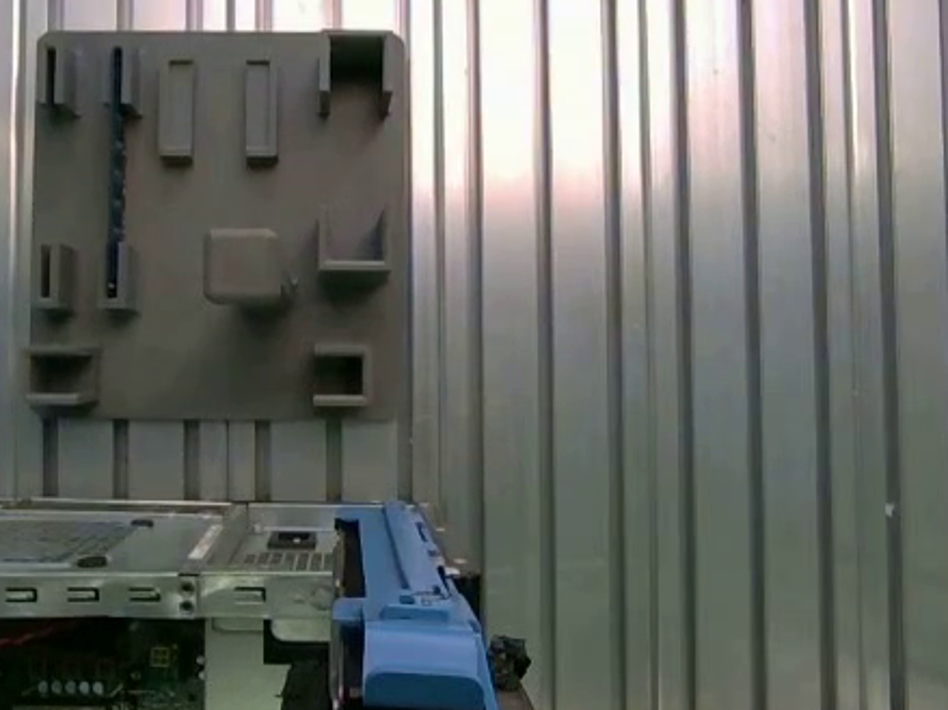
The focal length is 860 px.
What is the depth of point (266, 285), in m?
0.34
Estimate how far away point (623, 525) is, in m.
0.48
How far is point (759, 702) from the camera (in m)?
0.47
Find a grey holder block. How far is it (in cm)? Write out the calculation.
Location: (247, 268)
Edge pixels: (206, 270), (286, 270)
Apparent size = 286 - 206 = 80 px
Real size ≈ 3.1 cm
Depth = focal length · real size / apparent size = 860 · 3.1 / 80 = 33.3 cm
